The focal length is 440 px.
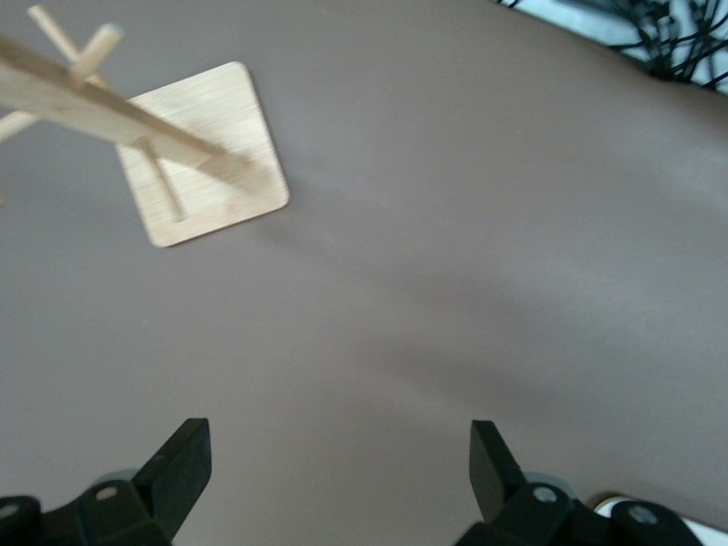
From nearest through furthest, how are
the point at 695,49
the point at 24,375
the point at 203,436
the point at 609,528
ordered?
the point at 609,528
the point at 203,436
the point at 695,49
the point at 24,375

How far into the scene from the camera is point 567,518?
0.321 feet

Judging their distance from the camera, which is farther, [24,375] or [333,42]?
[24,375]

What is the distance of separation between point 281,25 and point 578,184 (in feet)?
1.199

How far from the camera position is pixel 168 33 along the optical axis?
0.474m

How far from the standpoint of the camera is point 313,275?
498 millimetres

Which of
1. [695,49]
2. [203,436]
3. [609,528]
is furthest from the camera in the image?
[695,49]

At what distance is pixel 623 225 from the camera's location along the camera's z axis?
19.06 inches

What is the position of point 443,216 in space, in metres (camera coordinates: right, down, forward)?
(0.083, -0.068, 0.488)

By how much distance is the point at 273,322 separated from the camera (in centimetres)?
50.4

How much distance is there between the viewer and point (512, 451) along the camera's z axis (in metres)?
0.514

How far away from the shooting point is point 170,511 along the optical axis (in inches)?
4.81

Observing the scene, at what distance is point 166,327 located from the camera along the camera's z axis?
0.507m

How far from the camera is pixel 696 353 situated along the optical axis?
1.628 feet

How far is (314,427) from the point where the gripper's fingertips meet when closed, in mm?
372

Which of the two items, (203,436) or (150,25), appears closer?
(203,436)

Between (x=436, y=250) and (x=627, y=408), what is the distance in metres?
0.289

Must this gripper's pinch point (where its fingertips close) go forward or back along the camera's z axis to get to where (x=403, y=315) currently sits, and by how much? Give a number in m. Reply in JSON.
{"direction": "forward", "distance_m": 0.336}

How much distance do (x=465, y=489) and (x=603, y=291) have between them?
0.280 meters

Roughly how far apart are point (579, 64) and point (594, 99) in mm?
41

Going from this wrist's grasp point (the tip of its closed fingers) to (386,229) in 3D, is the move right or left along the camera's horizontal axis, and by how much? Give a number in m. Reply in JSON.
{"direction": "right", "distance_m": 0.031}

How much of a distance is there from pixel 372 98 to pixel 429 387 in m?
0.329

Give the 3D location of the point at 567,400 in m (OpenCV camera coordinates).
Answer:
(0.230, 0.142, 0.506)

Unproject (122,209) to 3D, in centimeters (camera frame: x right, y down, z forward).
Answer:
(-27.7, -7.7, 49.5)

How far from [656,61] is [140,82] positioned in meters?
0.553

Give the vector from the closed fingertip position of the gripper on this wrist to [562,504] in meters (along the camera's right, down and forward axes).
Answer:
(0.056, -0.010, -0.063)

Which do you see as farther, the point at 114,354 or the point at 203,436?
the point at 114,354
